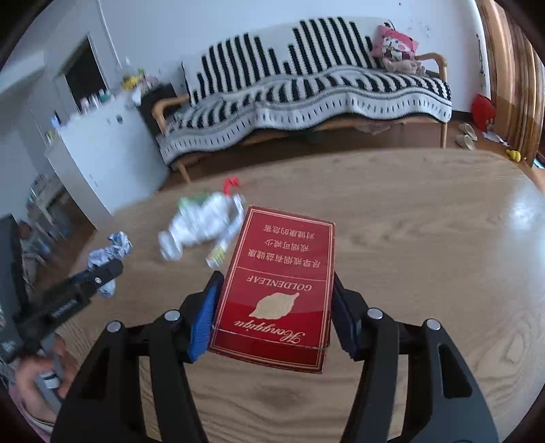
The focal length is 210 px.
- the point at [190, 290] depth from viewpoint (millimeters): 248
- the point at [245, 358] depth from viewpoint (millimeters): 86
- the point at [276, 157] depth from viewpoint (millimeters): 1400
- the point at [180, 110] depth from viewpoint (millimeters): 1220
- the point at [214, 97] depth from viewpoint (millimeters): 1247
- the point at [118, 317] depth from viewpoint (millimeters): 239
